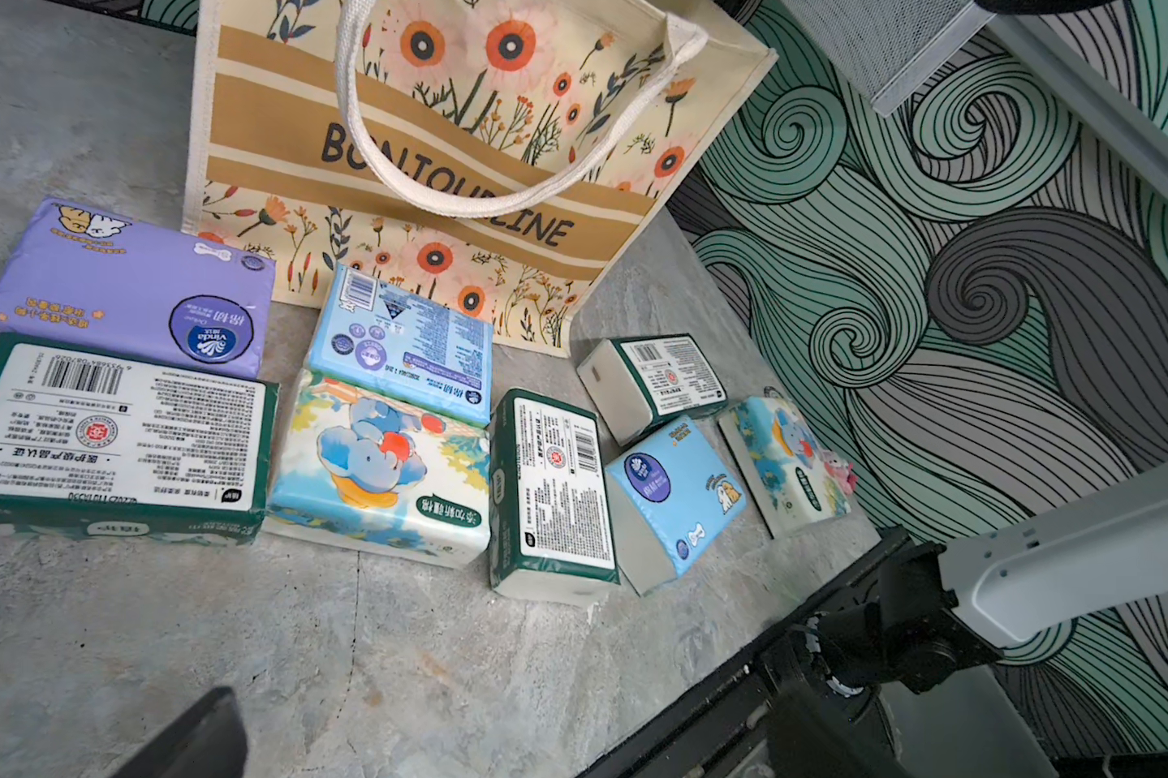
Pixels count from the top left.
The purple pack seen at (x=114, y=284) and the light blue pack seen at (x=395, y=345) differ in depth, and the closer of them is the purple pack.
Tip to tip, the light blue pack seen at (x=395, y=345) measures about 5.2 inches.
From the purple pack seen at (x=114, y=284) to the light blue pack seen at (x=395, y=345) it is 6.7 inches.
